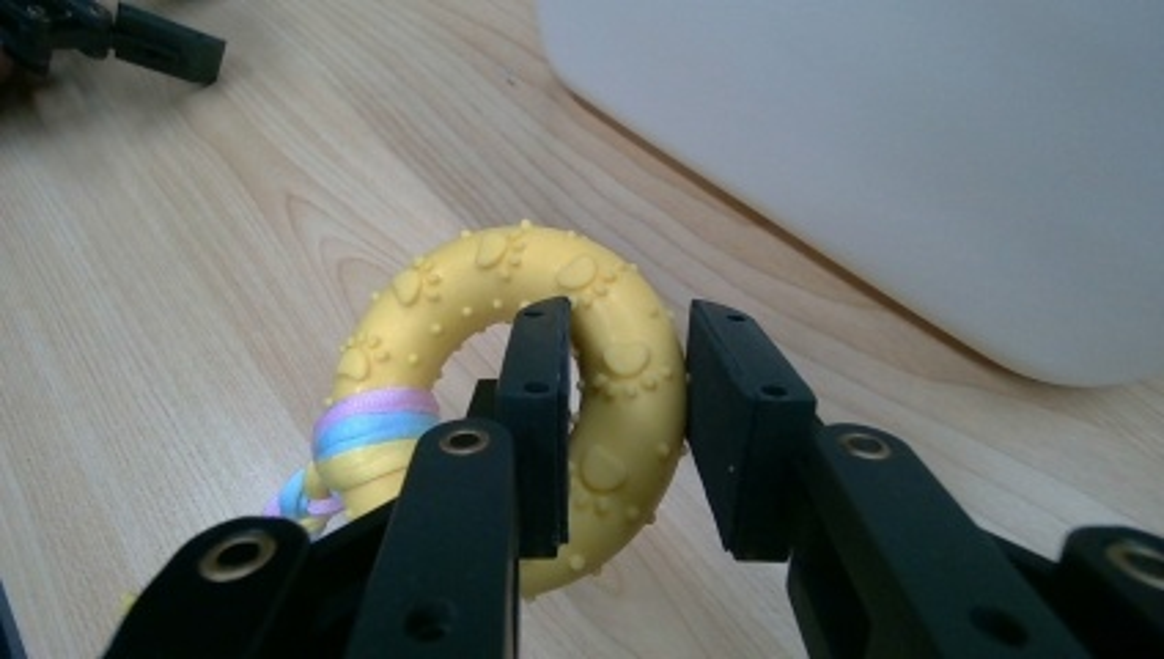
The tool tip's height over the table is 7 cm.
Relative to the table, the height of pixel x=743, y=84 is 6 cm.
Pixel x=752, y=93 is 5 cm above the table.
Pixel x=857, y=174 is 5 cm above the table.
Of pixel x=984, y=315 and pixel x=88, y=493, pixel x=984, y=315 is higher.
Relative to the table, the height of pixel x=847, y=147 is 5 cm.
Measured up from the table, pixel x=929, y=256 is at 3 cm.
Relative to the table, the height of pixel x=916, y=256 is 3 cm.
